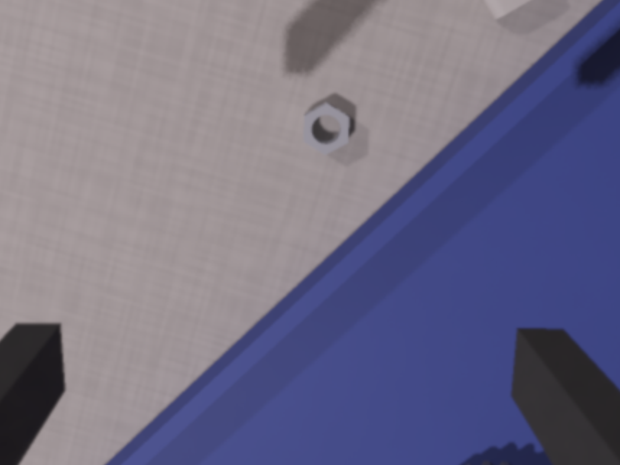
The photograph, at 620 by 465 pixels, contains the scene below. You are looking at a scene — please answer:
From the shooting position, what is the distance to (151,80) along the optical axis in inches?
8.44

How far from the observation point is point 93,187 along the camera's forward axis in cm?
22.3

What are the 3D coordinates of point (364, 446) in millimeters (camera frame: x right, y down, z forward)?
(18, 69, 241)

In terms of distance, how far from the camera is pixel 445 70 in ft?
0.70

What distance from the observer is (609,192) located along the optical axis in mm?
219

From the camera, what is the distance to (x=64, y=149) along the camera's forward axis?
0.721 feet

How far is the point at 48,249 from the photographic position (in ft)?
0.75

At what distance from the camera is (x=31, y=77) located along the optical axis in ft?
0.70

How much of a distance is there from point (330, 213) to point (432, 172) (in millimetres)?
35

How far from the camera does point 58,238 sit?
0.23 metres

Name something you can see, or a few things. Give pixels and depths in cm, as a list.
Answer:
- nut (331, 143): 21.2 cm
- tray (451, 298): 22.8 cm

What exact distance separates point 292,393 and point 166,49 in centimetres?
11.4

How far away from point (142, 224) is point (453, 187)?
9.5cm

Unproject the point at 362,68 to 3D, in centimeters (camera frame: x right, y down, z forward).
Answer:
(1.5, -4.8, 21.3)
